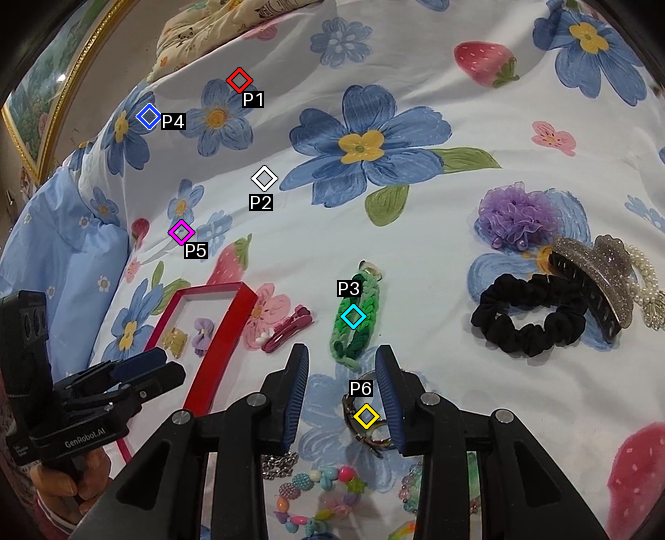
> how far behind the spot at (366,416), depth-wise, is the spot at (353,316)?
Close to 5.0 centimeters.
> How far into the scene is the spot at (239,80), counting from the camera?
Roughly 33.7 centimeters.
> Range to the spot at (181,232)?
Around 48.1 centimeters.
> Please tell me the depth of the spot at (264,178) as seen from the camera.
Looks like 43.2 centimeters.
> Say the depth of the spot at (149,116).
The spot at (149,116) sits about 35.4 centimeters away.
